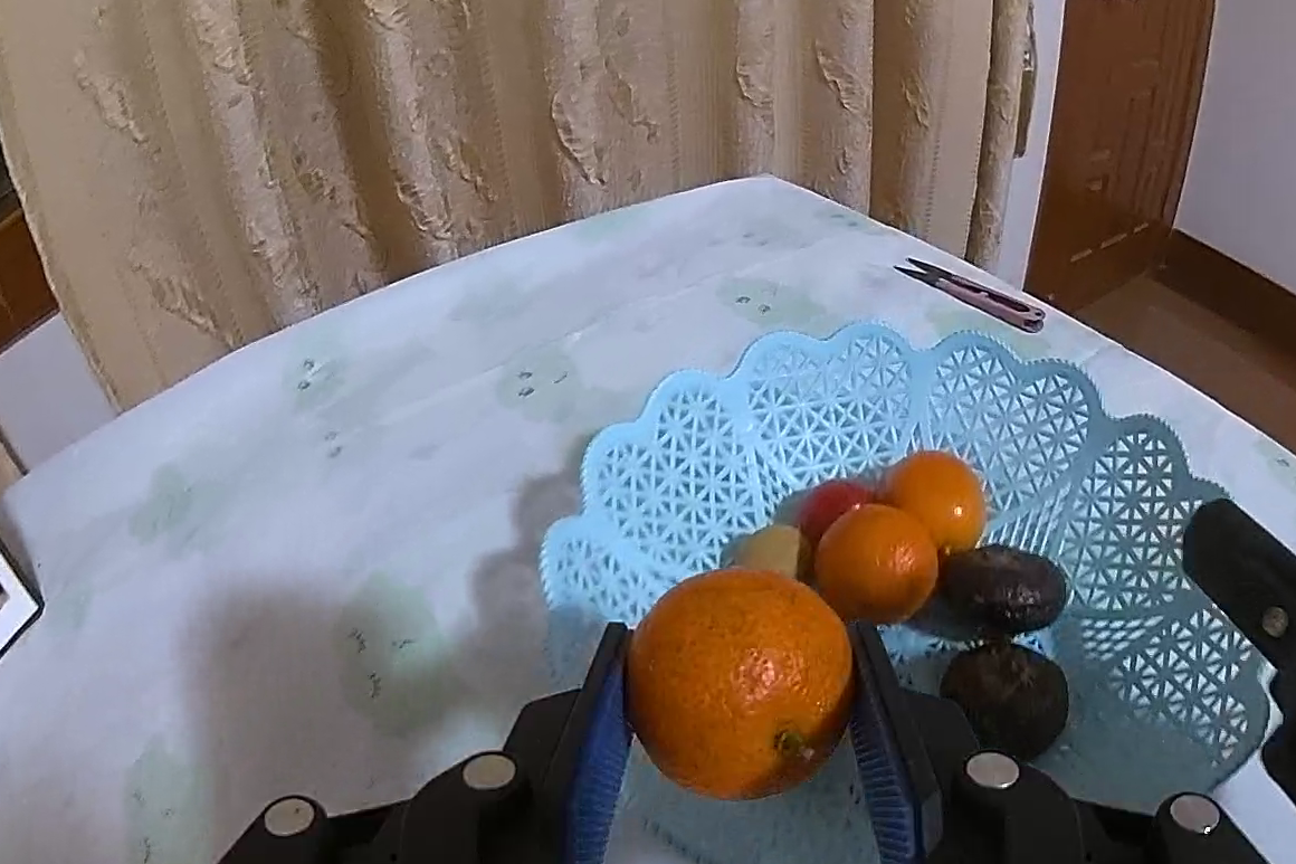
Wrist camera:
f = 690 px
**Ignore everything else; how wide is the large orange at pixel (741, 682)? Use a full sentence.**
The breadth of the large orange at pixel (741, 682) is about 3.6 centimetres.

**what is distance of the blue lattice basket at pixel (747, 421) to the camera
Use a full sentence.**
Measured from the camera, the blue lattice basket at pixel (747, 421) is 25.9 centimetres away.

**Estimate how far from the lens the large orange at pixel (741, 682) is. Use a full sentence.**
Seen from the camera, the large orange at pixel (741, 682) lies at a depth of 9.7 centimetres.

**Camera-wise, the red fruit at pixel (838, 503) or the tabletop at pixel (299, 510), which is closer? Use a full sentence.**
Comparing the red fruit at pixel (838, 503) with the tabletop at pixel (299, 510), the nearer to the camera is the red fruit.

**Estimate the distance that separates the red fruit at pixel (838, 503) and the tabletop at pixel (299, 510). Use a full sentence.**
The straight-line distance between the red fruit at pixel (838, 503) and the tabletop at pixel (299, 510) is 24.4 centimetres.

